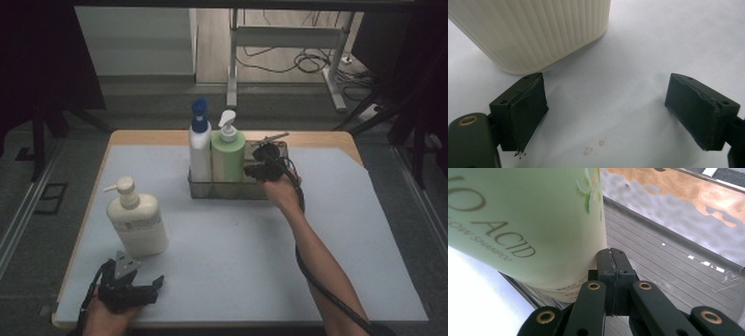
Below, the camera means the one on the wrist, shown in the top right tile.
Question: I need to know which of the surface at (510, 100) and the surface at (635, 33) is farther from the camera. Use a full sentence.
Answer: Looking at the surface at (510, 100) and the surface at (635, 33), the one further back is the surface at (635, 33).

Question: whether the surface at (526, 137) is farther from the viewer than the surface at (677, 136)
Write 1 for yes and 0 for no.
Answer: 0

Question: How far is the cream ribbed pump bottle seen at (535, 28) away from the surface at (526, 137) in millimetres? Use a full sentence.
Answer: The cream ribbed pump bottle seen at (535, 28) and the surface at (526, 137) sit about 57 mm from each other.

